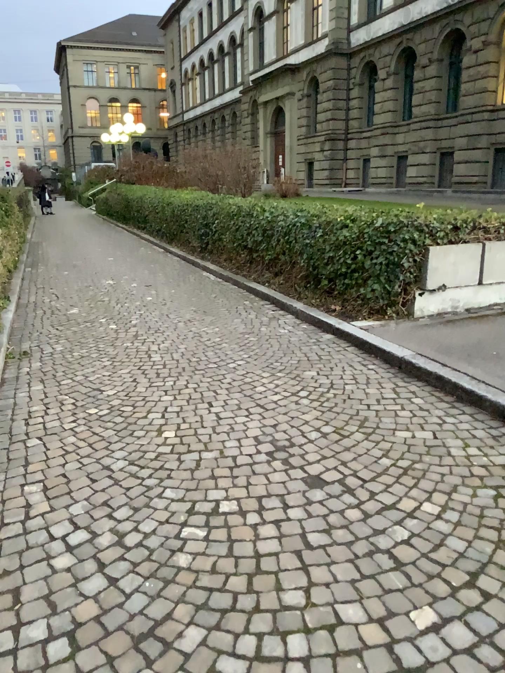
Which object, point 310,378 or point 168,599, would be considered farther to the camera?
point 310,378

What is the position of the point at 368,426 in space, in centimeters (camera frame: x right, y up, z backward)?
(72, -59, -341)

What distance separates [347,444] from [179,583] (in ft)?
4.57

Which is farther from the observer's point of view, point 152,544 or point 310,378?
point 310,378

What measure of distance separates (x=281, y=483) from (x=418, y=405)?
1355 millimetres

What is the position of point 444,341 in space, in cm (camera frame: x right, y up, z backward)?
(160, -11, -462)

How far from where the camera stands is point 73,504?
2629 mm

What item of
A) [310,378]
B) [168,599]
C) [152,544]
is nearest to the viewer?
[168,599]

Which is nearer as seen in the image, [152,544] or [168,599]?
[168,599]

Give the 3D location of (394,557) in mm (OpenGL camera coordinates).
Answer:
(570, -909, -2213)

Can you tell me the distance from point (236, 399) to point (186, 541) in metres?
1.57

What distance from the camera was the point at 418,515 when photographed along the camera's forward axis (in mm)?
2484

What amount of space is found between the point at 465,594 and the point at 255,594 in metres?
0.76

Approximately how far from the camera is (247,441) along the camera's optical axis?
3.23 meters

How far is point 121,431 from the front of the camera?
3393 mm

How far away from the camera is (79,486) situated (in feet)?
9.15

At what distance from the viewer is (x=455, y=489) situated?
105 inches

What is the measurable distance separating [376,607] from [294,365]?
2.67 m

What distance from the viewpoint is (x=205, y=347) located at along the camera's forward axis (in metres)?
4.99

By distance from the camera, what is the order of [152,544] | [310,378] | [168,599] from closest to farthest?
[168,599]
[152,544]
[310,378]

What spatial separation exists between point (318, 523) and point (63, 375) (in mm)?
2681

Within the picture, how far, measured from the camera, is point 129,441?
325 centimetres

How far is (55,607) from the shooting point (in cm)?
201
